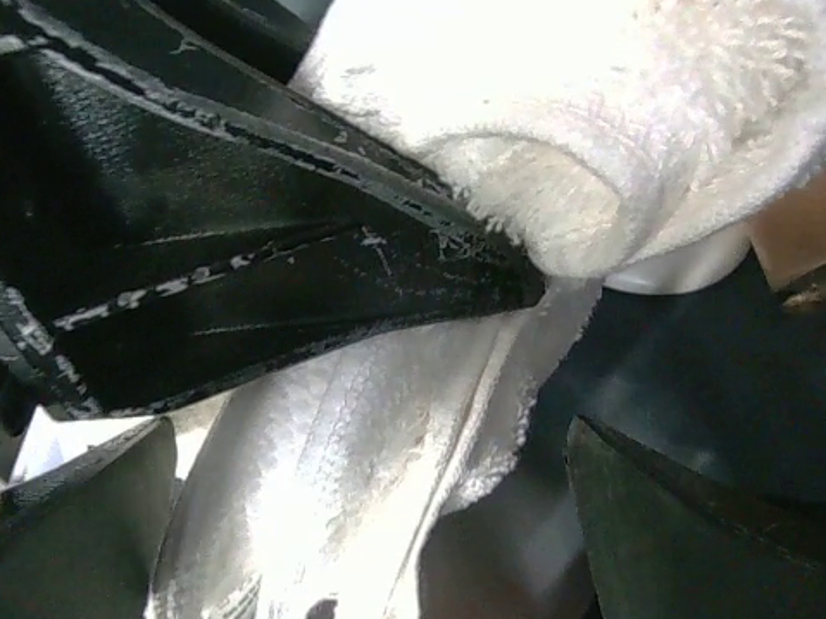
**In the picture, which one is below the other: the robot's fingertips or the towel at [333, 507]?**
the towel at [333, 507]

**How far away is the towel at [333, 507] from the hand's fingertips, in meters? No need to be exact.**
0.02 meters

